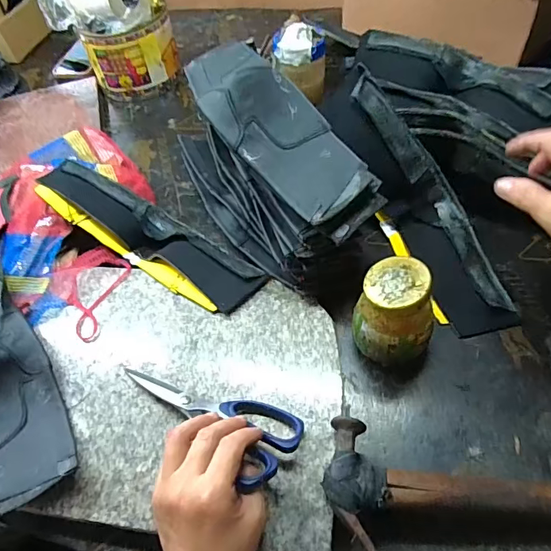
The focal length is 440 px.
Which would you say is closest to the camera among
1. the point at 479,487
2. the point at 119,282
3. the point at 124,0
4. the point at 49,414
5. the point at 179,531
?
the point at 179,531

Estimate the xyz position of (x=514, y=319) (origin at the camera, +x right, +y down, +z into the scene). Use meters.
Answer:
(0.236, 0.048, 0.435)

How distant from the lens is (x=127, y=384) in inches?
16.41

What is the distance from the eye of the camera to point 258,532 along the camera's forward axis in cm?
30.0

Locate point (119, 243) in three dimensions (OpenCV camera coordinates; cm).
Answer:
(-18.5, -3.3, 52.6)

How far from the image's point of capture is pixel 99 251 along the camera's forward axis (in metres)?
0.529

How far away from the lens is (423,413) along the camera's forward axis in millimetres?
390

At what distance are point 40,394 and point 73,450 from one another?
73 millimetres

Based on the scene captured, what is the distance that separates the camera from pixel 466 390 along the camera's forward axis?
1.306 feet

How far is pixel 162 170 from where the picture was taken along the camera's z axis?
2.188ft

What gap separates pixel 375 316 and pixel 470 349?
4.50 inches

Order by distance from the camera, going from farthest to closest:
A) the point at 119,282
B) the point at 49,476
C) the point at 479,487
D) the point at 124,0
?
the point at 124,0 → the point at 119,282 → the point at 49,476 → the point at 479,487

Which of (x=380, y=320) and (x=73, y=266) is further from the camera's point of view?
(x=73, y=266)

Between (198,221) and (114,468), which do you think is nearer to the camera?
(114,468)

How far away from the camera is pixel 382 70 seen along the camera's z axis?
706 millimetres

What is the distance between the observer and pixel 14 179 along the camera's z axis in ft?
1.994

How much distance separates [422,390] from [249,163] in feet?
0.893

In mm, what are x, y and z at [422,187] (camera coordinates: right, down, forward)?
(163, -92, 510)

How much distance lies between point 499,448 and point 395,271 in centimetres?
17.5

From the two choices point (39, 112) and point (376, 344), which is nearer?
point (376, 344)

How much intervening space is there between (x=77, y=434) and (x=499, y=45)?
75.6cm

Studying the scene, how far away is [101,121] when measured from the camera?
75.1 centimetres

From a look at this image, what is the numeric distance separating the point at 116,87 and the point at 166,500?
70.3cm
